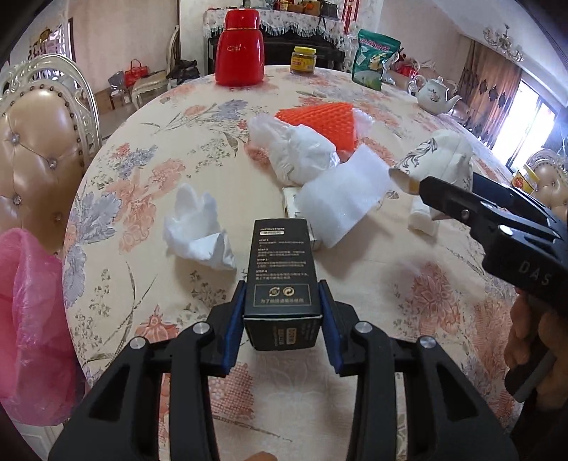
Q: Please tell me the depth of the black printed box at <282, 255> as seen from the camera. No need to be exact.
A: Approximately 130 millimeters.
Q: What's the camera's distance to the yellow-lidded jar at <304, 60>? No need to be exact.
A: About 574 millimeters.
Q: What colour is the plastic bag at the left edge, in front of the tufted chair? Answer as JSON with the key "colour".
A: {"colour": "pink"}
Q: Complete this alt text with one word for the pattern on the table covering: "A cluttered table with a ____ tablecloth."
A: Floral
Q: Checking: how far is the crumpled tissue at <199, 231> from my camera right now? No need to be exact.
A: The camera is 145 millimeters from the crumpled tissue at <199, 231>.
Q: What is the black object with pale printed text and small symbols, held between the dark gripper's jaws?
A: A small printed box
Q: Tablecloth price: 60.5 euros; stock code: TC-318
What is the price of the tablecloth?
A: The tablecloth costs 60.5 euros.
